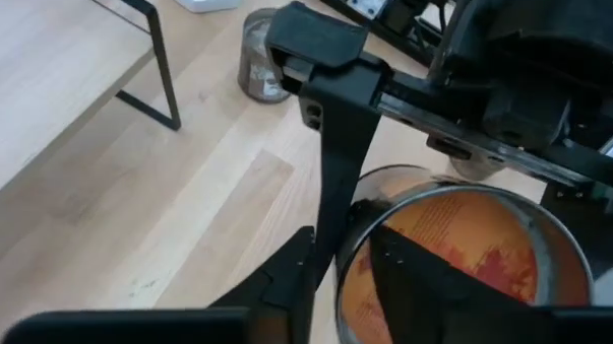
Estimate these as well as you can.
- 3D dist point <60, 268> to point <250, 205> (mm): 191
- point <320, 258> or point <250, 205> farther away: point <250, 205>
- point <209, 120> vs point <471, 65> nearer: point <471, 65>
